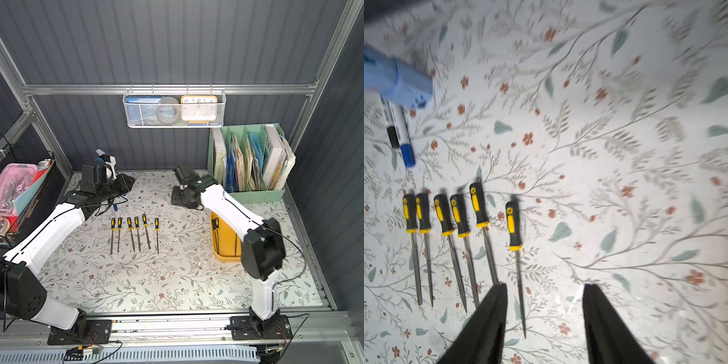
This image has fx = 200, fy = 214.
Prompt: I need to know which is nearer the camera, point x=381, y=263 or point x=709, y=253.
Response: point x=709, y=253

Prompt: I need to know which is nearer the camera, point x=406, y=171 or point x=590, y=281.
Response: point x=590, y=281

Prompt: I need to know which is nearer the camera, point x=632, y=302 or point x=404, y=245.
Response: point x=632, y=302

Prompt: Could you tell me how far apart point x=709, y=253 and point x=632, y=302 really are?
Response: ~9.7 cm

